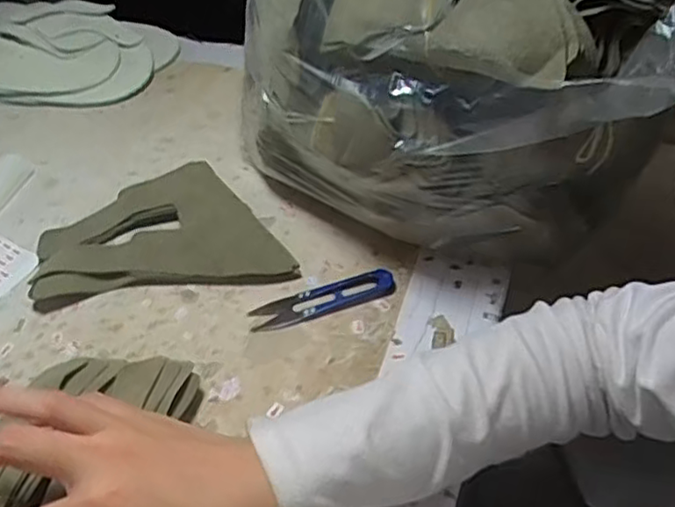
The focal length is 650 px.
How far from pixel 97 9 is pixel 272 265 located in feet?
1.425

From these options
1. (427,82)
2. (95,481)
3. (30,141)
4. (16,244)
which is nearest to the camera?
(95,481)

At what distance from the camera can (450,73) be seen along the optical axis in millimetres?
349

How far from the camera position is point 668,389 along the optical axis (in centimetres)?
31.2

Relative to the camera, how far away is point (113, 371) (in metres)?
0.412

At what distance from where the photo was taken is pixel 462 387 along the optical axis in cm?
34.4

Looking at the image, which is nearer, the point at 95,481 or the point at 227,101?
the point at 95,481

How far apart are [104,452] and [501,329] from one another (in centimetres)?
22.0

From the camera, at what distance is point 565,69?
1.070 ft

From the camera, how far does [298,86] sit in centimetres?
39.8

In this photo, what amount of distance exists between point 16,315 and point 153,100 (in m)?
0.285

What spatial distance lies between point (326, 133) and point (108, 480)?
235mm

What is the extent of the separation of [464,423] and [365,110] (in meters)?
0.176

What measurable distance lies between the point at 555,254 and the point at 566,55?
168 mm

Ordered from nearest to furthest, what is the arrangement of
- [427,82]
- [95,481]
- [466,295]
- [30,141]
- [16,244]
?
1. [95,481]
2. [427,82]
3. [466,295]
4. [16,244]
5. [30,141]

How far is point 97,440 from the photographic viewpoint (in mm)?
294

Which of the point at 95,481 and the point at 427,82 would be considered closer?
the point at 95,481

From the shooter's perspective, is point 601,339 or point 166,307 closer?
point 601,339

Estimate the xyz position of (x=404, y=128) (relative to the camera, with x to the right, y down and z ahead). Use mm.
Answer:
(39, -72, 375)

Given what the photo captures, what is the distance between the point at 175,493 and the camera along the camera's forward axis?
285 millimetres

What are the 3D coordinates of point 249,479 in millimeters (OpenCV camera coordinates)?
(-40, 103, 298)

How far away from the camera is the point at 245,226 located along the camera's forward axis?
0.507 metres

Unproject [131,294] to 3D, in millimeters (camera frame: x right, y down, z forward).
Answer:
(-154, 31, 480)
